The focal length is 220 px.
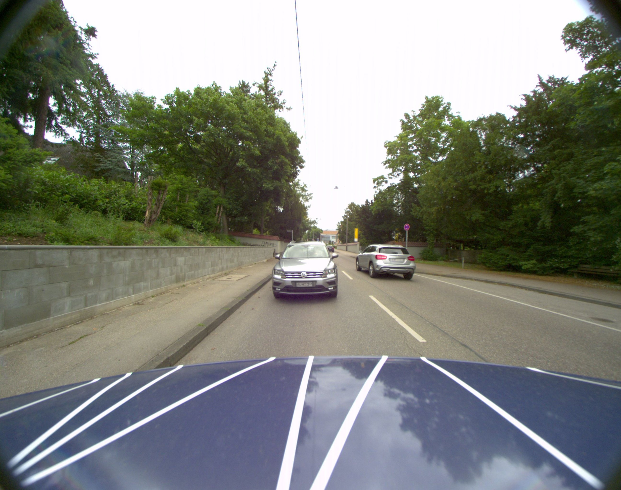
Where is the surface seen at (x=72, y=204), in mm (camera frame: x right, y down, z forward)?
(-7635, -1376, 6968)

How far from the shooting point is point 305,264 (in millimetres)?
6154

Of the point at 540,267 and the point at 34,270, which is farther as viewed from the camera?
the point at 540,267

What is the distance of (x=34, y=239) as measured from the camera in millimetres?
4467

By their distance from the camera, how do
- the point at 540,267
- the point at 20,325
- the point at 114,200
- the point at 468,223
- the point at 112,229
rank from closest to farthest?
the point at 20,325 → the point at 112,229 → the point at 114,200 → the point at 540,267 → the point at 468,223

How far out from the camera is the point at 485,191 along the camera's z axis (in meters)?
14.5

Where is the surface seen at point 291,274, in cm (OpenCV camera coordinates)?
(-52, 70, 556)

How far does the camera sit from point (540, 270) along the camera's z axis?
1143 centimetres

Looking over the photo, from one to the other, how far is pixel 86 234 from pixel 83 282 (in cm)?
287

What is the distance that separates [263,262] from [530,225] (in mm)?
16992

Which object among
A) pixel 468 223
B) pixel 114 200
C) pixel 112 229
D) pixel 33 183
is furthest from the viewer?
pixel 468 223

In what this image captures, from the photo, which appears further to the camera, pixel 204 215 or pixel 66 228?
pixel 204 215

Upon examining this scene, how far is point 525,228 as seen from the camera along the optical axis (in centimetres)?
1196

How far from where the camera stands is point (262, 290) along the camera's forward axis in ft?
26.1

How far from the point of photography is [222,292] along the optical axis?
6.89m

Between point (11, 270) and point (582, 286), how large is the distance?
53.6 ft

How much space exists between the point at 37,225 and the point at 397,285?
10.5m

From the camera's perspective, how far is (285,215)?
2773 cm

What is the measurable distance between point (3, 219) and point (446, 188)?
683 inches

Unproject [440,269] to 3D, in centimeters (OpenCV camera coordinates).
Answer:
(887, 150, 1498)

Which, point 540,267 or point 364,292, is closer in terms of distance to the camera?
point 364,292

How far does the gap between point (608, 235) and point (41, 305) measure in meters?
18.8

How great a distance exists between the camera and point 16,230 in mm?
4374
